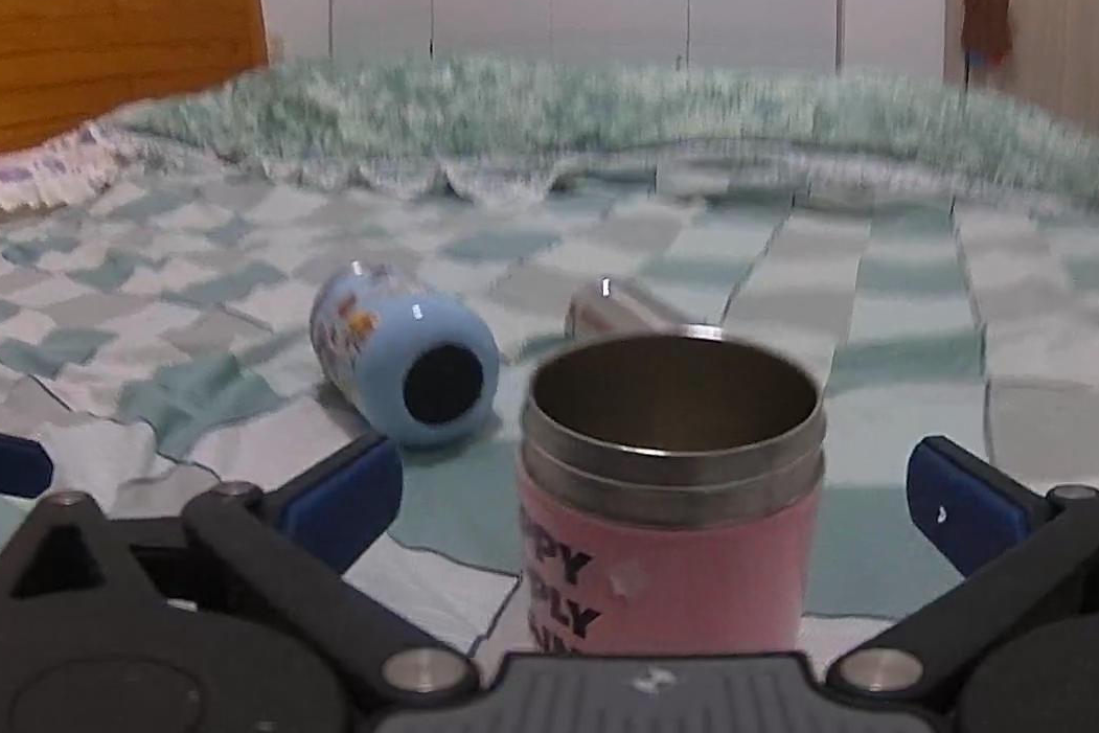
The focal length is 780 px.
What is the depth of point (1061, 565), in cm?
7.1
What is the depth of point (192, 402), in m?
0.38
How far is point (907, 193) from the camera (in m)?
0.90
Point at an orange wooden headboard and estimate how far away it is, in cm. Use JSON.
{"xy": [65, 39], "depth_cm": 133.0}
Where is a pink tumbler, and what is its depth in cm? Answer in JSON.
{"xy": [692, 463], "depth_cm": 16.2}
